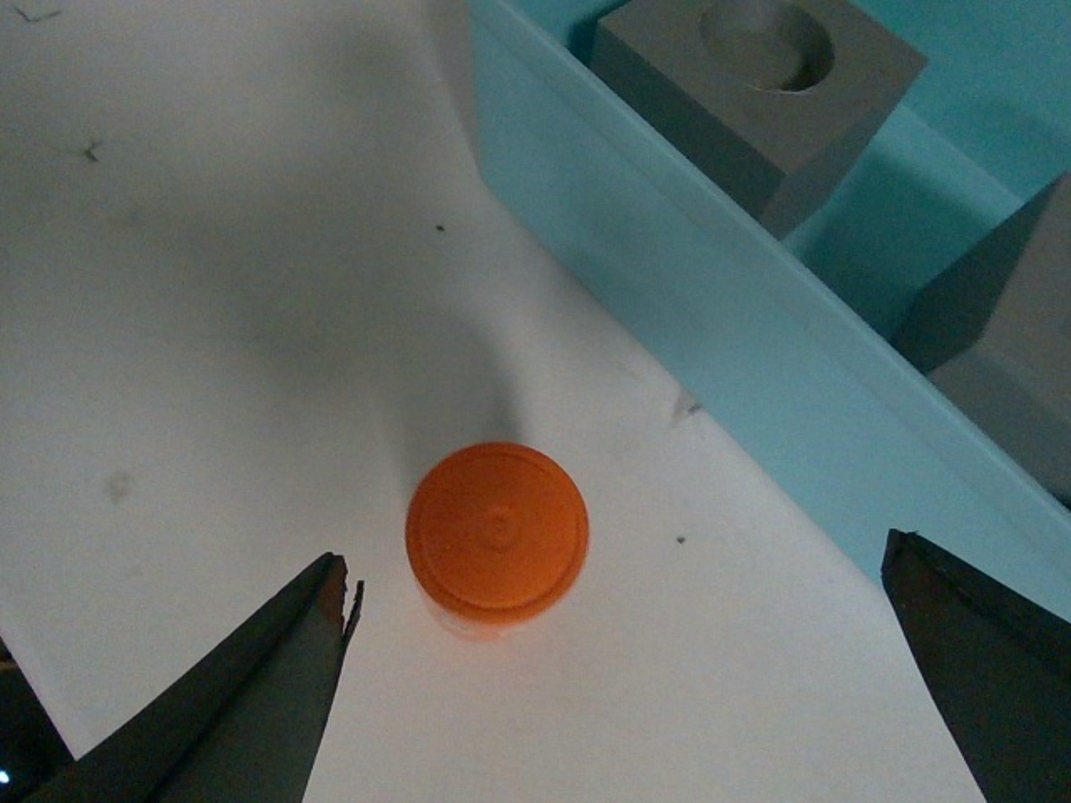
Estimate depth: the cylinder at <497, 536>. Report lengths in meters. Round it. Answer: 0.16 m
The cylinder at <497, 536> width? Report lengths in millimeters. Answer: 44 mm
